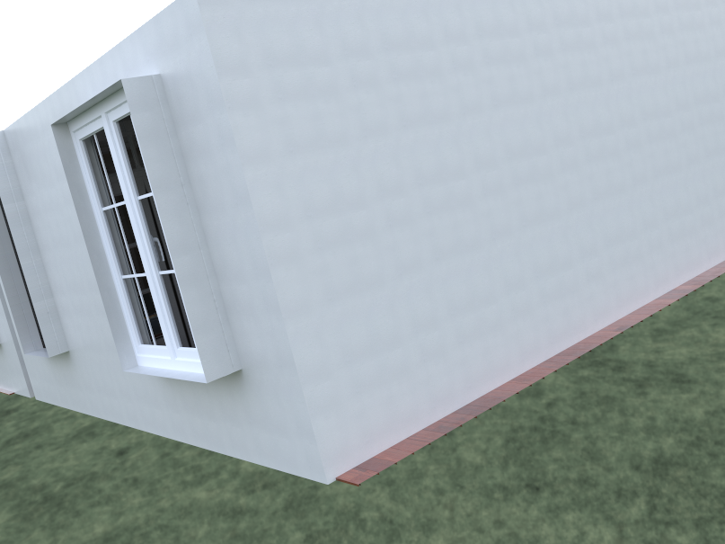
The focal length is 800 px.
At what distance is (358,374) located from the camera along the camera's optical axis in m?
5.04

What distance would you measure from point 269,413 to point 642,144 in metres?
4.14

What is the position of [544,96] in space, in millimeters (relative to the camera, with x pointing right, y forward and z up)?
(1453, 6242, 1395)

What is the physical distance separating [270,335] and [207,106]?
56.3 inches

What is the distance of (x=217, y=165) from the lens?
4.82m

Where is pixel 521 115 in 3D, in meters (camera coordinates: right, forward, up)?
(1.23, 6.07, 1.21)

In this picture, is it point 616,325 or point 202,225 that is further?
point 616,325

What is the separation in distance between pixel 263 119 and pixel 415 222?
1290 millimetres

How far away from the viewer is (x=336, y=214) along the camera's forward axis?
4.99 meters

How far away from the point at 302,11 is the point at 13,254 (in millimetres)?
5518

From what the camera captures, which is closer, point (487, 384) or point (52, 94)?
point (487, 384)

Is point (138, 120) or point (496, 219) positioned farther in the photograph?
point (496, 219)

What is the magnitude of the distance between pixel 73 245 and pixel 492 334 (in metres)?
3.96

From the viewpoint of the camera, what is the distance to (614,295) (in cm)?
664

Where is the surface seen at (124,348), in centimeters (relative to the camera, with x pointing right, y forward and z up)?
(-188, 640, -60)

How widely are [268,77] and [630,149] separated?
3.63 meters

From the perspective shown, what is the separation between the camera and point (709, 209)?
7621 millimetres

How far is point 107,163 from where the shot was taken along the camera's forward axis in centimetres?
1531

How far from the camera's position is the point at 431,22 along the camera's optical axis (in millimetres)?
5547

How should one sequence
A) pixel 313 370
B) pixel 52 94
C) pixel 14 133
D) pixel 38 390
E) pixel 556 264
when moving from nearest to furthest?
pixel 313 370 → pixel 556 264 → pixel 52 94 → pixel 14 133 → pixel 38 390

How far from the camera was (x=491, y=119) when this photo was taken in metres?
5.87

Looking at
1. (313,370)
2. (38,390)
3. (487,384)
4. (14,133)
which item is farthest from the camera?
(38,390)

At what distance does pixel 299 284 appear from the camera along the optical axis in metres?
4.80
